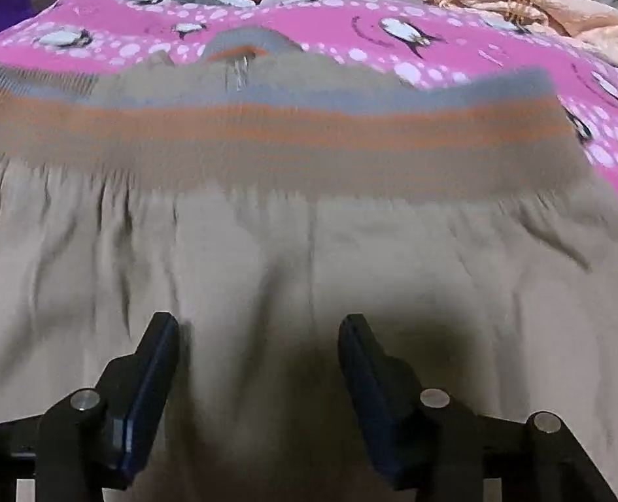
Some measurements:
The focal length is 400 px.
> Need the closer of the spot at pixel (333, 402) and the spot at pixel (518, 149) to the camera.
The spot at pixel (333, 402).
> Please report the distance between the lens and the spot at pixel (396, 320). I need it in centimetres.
13.3cm.
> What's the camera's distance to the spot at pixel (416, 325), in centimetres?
13.2cm.
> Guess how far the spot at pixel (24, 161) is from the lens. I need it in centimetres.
16.1cm.
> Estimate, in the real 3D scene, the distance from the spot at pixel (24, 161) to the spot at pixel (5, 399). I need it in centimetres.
11.7cm.
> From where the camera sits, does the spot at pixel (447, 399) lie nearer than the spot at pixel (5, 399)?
Yes.
